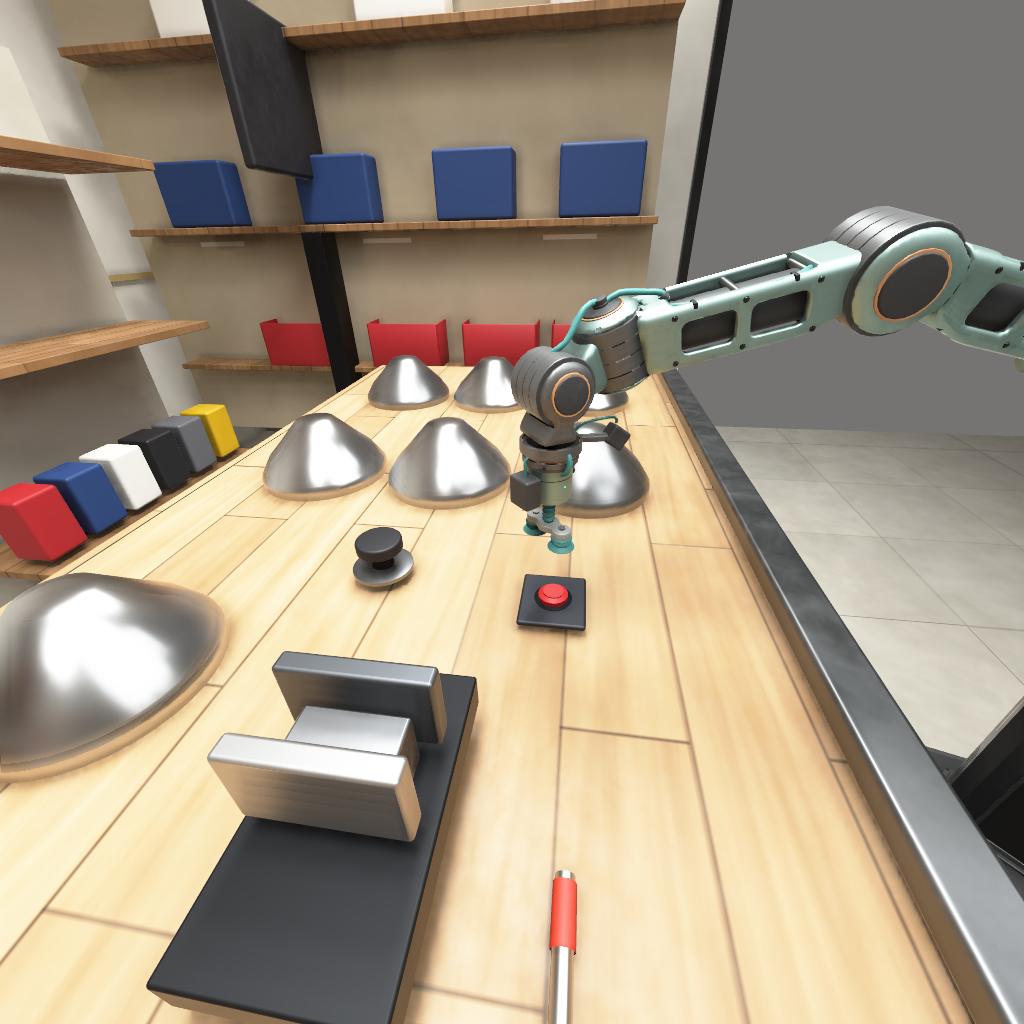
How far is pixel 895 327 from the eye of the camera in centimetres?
42.5

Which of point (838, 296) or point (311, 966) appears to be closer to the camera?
point (311, 966)

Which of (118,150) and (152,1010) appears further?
(118,150)

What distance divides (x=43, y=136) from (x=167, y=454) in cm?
120.9

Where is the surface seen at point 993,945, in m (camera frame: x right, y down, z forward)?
(0.317, 0.286, 0.296)

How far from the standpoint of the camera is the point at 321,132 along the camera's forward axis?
2.035 meters

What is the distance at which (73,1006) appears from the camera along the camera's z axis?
304 millimetres

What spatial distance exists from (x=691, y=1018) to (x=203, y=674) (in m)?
0.544

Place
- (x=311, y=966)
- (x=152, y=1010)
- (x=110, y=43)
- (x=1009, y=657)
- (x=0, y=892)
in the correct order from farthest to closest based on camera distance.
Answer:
(x=110, y=43)
(x=1009, y=657)
(x=0, y=892)
(x=152, y=1010)
(x=311, y=966)

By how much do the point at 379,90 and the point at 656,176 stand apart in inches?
49.10

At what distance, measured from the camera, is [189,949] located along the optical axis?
277mm

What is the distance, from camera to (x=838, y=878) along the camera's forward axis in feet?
1.169

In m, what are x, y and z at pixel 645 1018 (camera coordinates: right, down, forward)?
(0.088, 0.332, 0.295)

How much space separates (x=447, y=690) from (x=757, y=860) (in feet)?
0.963

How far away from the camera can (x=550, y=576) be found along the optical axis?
2.153 ft

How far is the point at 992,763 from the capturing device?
855mm

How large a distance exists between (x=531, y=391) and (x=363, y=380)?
1.374 meters

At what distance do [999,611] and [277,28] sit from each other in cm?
365.0

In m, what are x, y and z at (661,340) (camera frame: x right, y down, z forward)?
(0.146, -0.167, 0.438)

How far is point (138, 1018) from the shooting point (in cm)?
29.9

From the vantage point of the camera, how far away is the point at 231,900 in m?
0.297

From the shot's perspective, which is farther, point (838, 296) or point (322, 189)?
point (322, 189)

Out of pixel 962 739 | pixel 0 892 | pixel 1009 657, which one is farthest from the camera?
pixel 1009 657
